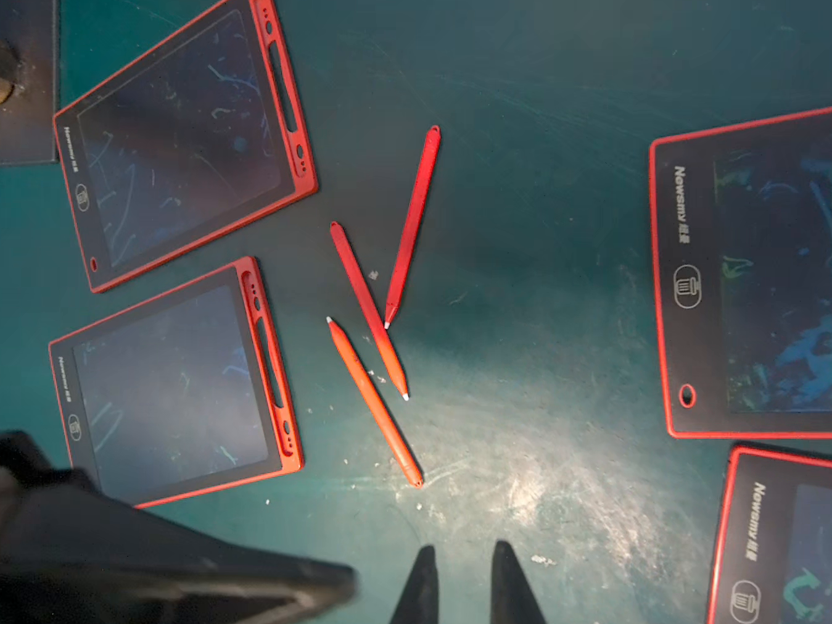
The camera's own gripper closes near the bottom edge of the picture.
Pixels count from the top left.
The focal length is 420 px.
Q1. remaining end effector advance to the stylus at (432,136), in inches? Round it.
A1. 8 in

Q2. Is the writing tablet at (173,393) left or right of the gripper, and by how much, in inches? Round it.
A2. 9 in to the left

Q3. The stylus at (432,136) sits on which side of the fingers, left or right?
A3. left

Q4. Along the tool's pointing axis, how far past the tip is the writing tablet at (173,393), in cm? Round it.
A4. 20 cm

